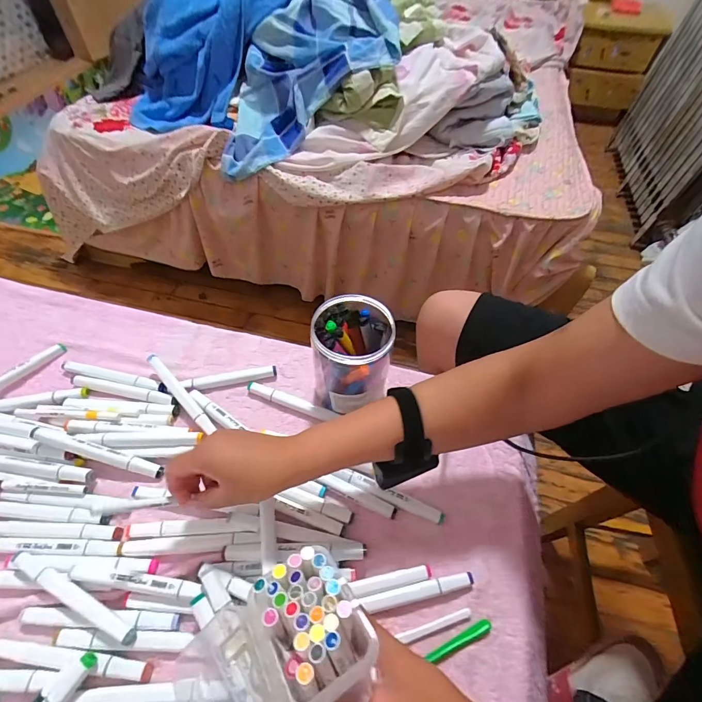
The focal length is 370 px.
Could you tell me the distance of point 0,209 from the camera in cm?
150.1

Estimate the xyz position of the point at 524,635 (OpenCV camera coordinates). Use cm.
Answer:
(17.5, 28.7, 37.8)

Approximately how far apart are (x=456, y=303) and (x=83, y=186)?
112.4 cm

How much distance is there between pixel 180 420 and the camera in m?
0.50

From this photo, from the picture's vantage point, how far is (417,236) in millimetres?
957

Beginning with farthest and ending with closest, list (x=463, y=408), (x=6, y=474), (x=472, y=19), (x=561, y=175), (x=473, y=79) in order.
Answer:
(x=472, y=19)
(x=561, y=175)
(x=473, y=79)
(x=6, y=474)
(x=463, y=408)

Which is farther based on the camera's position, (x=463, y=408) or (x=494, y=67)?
(x=494, y=67)

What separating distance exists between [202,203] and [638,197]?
1710 mm

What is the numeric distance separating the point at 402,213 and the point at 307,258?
320 millimetres

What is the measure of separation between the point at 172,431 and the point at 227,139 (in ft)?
2.58

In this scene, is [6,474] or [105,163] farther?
[105,163]

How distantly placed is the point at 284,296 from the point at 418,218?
0.51m

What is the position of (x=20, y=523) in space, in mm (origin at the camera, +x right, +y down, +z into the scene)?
(-367, 192, 417)

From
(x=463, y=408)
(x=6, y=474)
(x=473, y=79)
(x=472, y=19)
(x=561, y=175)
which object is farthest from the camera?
(x=472, y=19)

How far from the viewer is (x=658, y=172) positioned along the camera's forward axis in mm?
1454

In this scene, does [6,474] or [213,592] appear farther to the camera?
[6,474]

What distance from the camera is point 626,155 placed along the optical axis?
1.70 m

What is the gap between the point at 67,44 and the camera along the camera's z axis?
6.389ft

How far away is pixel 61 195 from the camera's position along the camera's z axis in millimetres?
1109

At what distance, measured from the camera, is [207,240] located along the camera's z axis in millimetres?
1068

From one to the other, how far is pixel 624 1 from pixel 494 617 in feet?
9.40

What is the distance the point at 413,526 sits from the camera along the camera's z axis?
0.43 meters

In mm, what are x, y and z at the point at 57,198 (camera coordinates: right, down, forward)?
(-880, -456, 1124)
